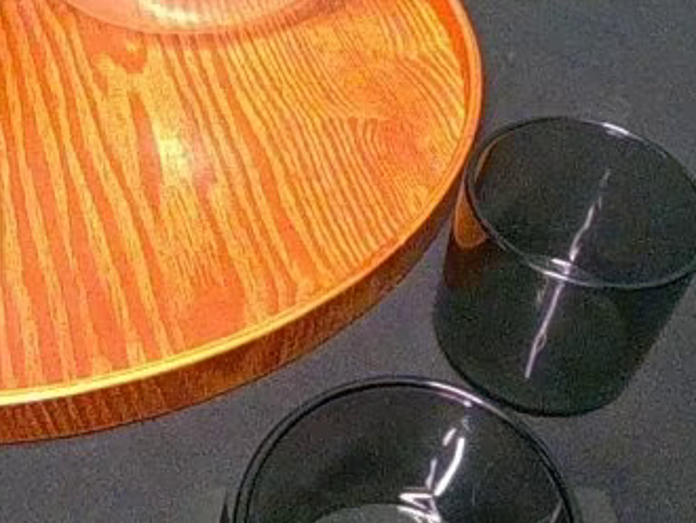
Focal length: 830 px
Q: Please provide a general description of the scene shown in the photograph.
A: A round, orange-brown object with a raised rim, resembling a tray, occupies the upper left of a dark grey surface, with part of a transparent item resting on it. Two dark, see-through cups stand to its right and below it, one of them cut off by the bottom edge of the image.
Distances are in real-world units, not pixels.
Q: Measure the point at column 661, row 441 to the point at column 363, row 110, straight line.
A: 16.3 cm.
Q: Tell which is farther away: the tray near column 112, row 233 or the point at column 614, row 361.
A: The tray near column 112, row 233.
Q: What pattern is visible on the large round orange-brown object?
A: A striped wood-grain pattern.
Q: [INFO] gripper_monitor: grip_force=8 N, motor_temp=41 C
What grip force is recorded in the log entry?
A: The recorded grip force is 8 N.
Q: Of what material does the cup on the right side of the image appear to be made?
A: It appears to be made of dark, tinted glass or a similar transparent material.
